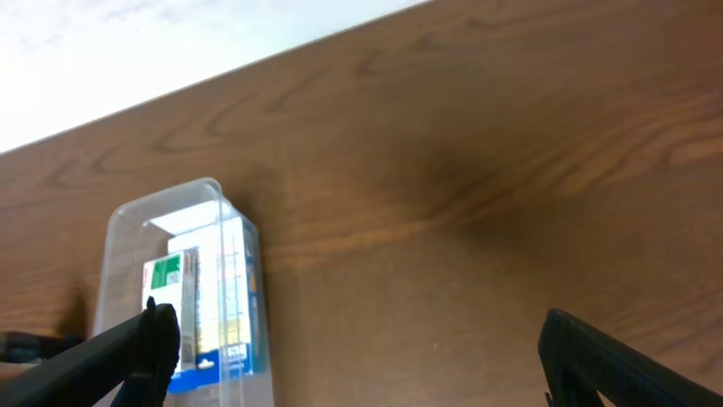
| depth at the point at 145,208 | 0.41 meters. |
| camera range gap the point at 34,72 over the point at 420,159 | 0.09 meters. |
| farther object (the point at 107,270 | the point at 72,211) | The point at 72,211. |
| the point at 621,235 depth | 0.35 meters. |
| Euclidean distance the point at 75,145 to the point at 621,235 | 0.78 meters. |
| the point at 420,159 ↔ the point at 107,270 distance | 0.35 meters. |
